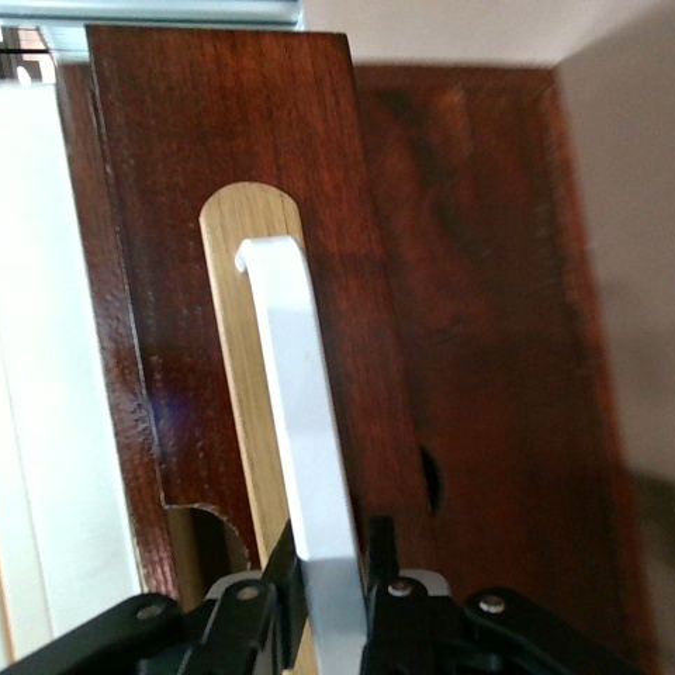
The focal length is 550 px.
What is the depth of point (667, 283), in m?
0.198
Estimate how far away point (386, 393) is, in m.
0.164
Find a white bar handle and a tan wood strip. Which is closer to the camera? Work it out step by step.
White bar handle: at (297, 423), depth ≈ 12.9 cm
Tan wood strip: at (236, 366), depth ≈ 15.1 cm
Comparison: 12.9 < 15.1
Answer: white bar handle
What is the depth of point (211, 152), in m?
0.154
